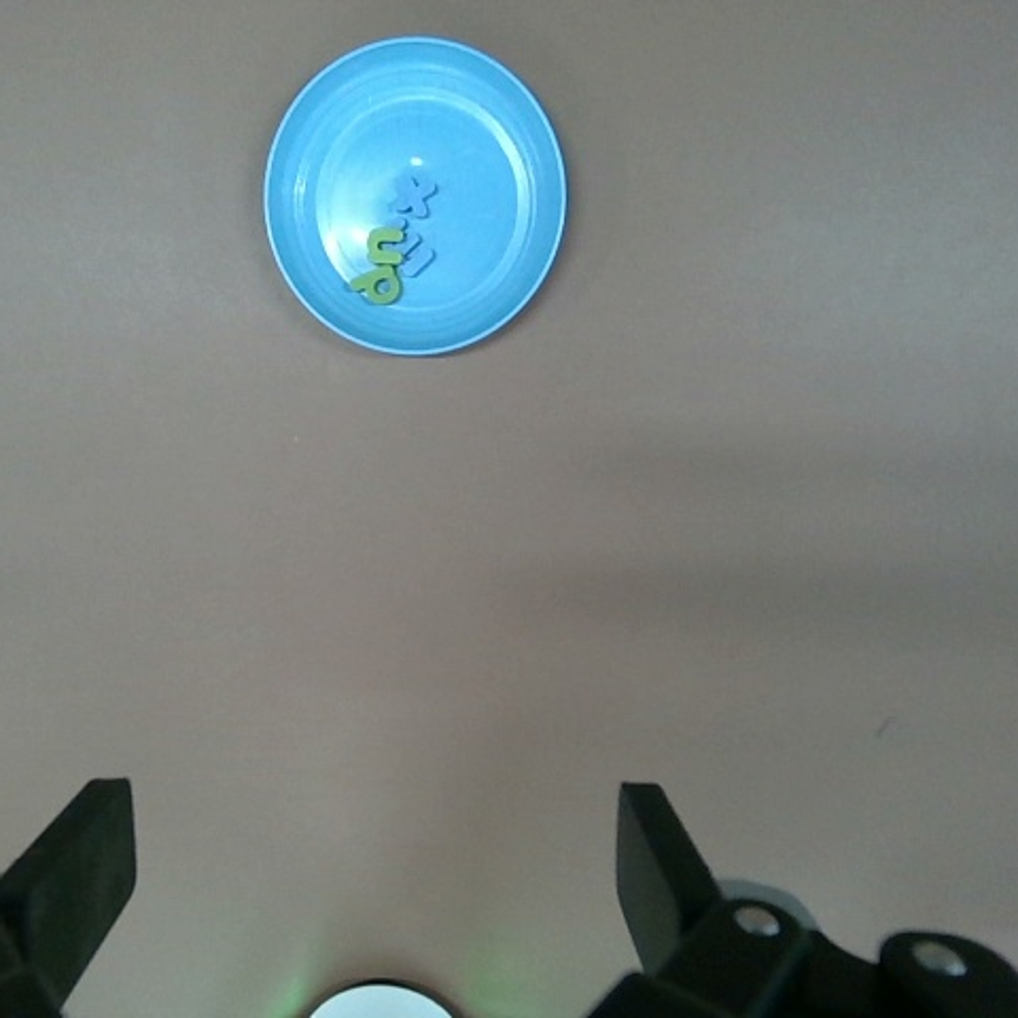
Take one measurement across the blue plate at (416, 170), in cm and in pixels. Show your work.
Actual size ≈ 19.8 cm
Edge pixels: (266, 197), (565, 197)
Size in the image = 565 − 266 = 299 px
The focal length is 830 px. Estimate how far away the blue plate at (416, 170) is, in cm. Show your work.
Depth = focal length × actual size / size in the image = 830 × 19.8 / 299 = 55.0 cm
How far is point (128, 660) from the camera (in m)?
0.64
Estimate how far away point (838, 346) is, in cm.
57.2
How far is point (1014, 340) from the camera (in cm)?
56.7
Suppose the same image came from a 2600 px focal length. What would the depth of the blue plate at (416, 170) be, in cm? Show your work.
Depth = focal length × actual size / size in the image = 2600 × 19.8 / 299 = 172.2 cm
